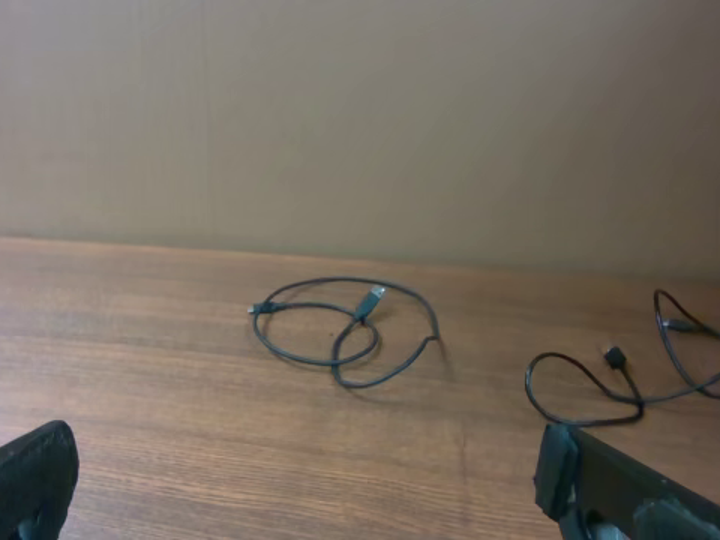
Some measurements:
**Estimate the camera's range to pixel (0, 482).**
~6.6 cm.

**Is the camera more than 80 cm away from pixel (572, 351)? (yes/no)**
No.

**Distance from camera to pixel (164, 413): does it exceed 80 cm? (yes/no)**
No.

**If you measured straight from pixel (134, 324) to pixel (210, 132) with a ruler, what would you get?**
~25.8 cm.

**Depth estimate for pixel (456, 146), please.**
~57.7 cm.

